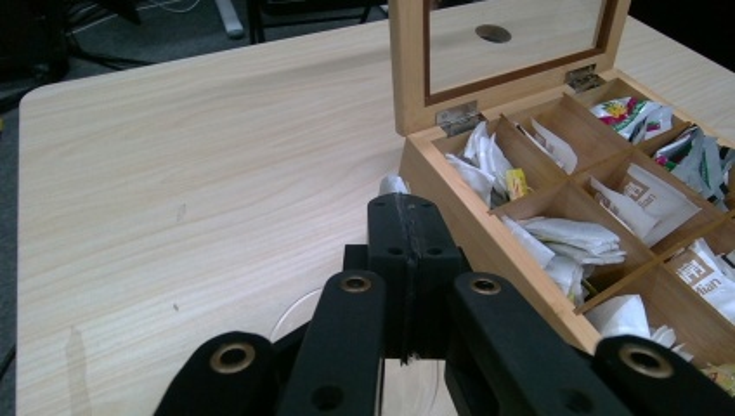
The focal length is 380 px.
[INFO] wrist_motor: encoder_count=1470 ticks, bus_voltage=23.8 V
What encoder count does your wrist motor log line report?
The log line reports an encoder count of 1470 ticks.
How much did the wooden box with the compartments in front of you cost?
I can't tell what the wooden box cost from a photo.
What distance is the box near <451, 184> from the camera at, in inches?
9.3
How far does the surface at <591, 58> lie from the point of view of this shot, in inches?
12.5
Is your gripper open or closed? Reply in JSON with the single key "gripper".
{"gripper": "closed"}
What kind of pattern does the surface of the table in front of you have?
The table has a light wood-grain pattern.
